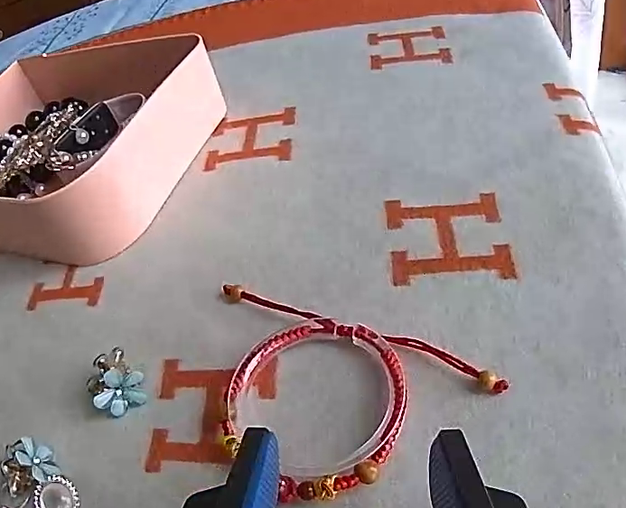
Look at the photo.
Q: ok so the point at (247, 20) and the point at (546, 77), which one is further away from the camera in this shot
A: The point at (247, 20)
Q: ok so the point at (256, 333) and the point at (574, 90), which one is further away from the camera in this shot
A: The point at (574, 90)
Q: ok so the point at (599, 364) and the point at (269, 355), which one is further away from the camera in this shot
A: The point at (269, 355)
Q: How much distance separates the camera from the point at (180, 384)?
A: 0.197 m
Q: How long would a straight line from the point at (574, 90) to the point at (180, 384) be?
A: 0.233 m
